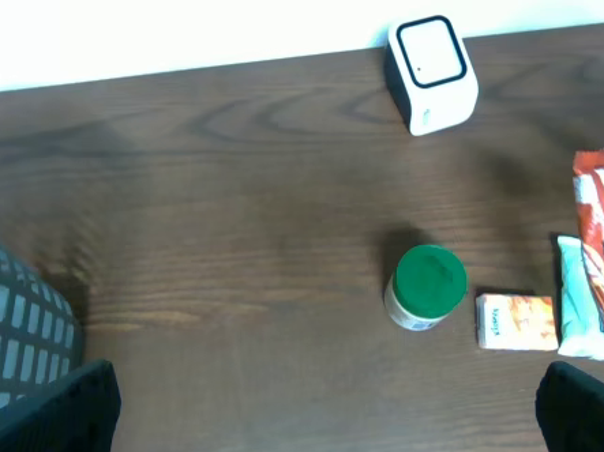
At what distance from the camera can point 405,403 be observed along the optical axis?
17.16 inches

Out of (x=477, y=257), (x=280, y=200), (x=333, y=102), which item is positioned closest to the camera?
(x=477, y=257)

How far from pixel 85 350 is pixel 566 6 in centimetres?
75.9

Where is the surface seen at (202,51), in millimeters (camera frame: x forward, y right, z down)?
(607, -134, -237)

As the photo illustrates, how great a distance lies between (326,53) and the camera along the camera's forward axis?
2.066 ft

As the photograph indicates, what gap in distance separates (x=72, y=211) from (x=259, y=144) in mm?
238

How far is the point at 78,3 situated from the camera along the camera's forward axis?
526 mm

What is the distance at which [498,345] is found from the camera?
1.414ft

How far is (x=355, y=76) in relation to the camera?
24.01 inches

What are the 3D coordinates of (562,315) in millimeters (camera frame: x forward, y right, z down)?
(462, 282, 97)

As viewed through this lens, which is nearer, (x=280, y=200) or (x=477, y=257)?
(x=477, y=257)

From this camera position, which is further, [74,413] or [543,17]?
[543,17]

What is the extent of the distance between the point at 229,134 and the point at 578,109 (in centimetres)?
46.6

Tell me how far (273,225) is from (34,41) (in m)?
0.38

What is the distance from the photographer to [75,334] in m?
0.44

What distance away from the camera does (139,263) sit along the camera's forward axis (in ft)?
1.67

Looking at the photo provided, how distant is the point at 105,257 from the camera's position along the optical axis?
0.52 metres

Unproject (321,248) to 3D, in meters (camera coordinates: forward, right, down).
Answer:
(0.508, 0.022, 0.026)

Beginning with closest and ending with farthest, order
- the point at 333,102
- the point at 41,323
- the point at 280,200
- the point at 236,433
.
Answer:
the point at 41,323 < the point at 236,433 < the point at 280,200 < the point at 333,102

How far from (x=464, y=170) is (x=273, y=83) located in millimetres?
281

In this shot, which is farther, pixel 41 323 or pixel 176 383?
pixel 176 383

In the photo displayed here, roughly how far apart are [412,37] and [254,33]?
0.21 metres

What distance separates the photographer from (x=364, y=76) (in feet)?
2.00
